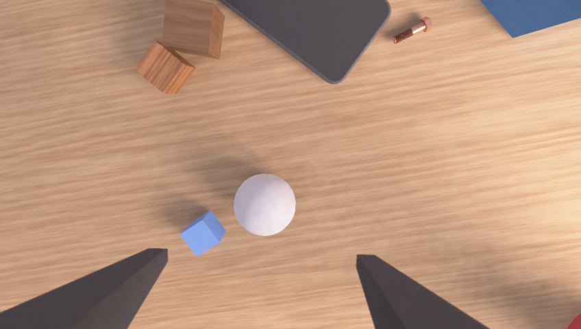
The estimated depth of the spot at pixel (357, 118) from the camera is 10.0 inches.
Along the camera's viewing axis, the cube at (165, 68) is 8.9 inches out.
Measured from the camera, the bolt at (414, 30) is 9.2 inches away.
For the ball at (264, 204) versus the spot at pixel (177, 211), closer to the camera is the ball at (264, 204).
The photo places the spot at pixel (155, 291) at a depth of 11.5 inches.
The z-distance from the camera to the spot at pixel (386, 251) is 11.0 inches.
